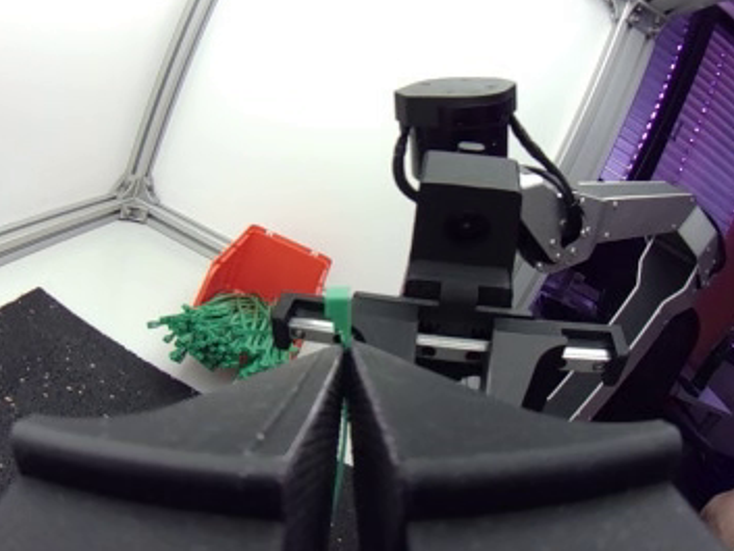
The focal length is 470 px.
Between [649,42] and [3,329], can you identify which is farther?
[649,42]

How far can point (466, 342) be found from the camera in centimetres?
20.3

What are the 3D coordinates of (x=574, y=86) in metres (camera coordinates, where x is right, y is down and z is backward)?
(0.365, -0.318, -0.713)

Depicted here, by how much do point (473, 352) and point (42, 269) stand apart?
619 mm

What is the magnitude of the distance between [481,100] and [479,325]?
0.356 ft

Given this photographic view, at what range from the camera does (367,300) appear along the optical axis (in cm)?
20.3

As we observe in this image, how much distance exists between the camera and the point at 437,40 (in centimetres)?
71.5

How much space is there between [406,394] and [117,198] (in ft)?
2.87

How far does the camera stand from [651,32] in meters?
0.62

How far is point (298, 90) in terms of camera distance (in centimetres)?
76.6

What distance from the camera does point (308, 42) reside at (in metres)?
0.74

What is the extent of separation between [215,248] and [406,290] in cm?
70.5

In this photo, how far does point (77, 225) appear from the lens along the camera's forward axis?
0.68 m

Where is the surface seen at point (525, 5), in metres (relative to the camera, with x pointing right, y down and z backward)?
(0.277, -0.452, -0.677)

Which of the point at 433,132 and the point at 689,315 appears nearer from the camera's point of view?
the point at 433,132

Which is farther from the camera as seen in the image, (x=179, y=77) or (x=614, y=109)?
(x=179, y=77)

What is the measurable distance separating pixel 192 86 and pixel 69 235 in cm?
35.4

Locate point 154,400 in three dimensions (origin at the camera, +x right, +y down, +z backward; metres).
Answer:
(-0.228, 0.140, -0.466)

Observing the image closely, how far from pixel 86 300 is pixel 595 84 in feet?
2.79

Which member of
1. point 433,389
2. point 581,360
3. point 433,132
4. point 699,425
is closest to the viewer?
point 433,389

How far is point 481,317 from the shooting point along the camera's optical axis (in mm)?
197

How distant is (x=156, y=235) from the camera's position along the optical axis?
822 millimetres

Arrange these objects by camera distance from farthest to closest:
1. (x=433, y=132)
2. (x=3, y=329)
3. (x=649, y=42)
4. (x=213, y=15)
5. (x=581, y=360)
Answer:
1. (x=213, y=15)
2. (x=649, y=42)
3. (x=3, y=329)
4. (x=433, y=132)
5. (x=581, y=360)
